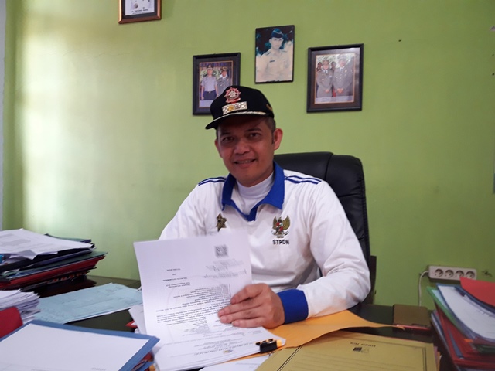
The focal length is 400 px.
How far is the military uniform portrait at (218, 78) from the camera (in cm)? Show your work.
Endpoints: (208, 54), (208, 115)
True size: about 34.4 cm
Size in the image = 115 - 54 = 61 px
Distance = focal length * true size / size in the image = 400 * 34.4 / 61 = 225.6 cm
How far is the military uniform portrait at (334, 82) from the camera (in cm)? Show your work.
Endpoints: (334, 45), (334, 111)
True size: about 34.4 cm
Size in the image = 111 - 45 = 66 px
Distance = focal length * true size / size in the image = 400 * 34.4 / 66 = 208.5 cm
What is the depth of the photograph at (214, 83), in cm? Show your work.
Endpoints: (209, 54), (209, 114)
True size: about 34.2 cm
Size in the image = 114 - 54 = 60 px
Distance = focal length * true size / size in the image = 400 * 34.2 / 60 = 228.0 cm
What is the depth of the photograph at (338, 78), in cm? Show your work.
Endpoints: (335, 45), (335, 111)
True size: about 34.5 cm
Size in the image = 111 - 45 = 66 px
Distance = focal length * true size / size in the image = 400 * 34.5 / 66 = 209.1 cm
